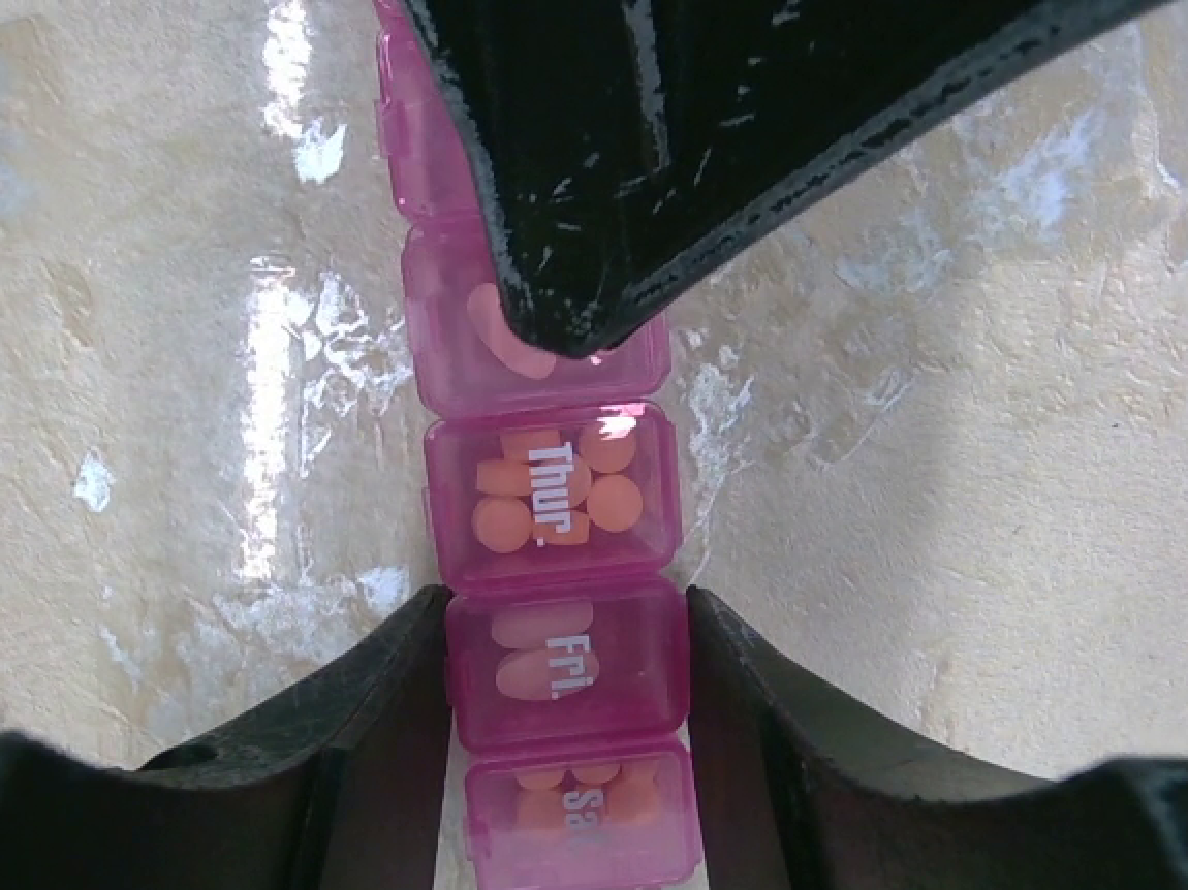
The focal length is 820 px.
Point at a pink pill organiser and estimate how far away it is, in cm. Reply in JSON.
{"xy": [569, 680], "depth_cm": 13.4}
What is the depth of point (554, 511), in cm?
13.0
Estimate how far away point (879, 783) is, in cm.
6.3
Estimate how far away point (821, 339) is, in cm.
15.1
